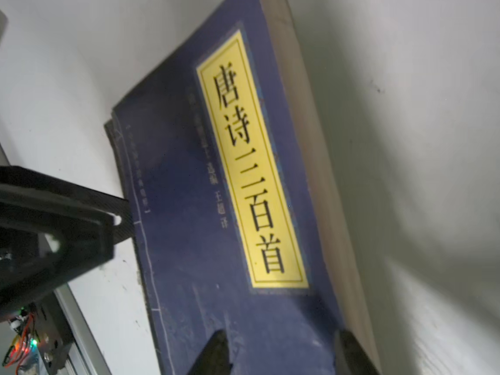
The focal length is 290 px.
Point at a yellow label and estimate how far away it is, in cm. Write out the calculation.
Position in the image: (253, 163)
Opposite edges: (218, 49), (281, 287)
Size in the image = √((281 − 218)² + (287 − 49)²) = 246 px
Actual size ≈ 9.5 cm
Depth = focal length × actual size ÷ size in the image = 290 × 9.5 ÷ 246 = 11.2 cm
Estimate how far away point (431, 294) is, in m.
0.115
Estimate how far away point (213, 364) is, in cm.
7.9
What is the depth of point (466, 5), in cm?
9.9
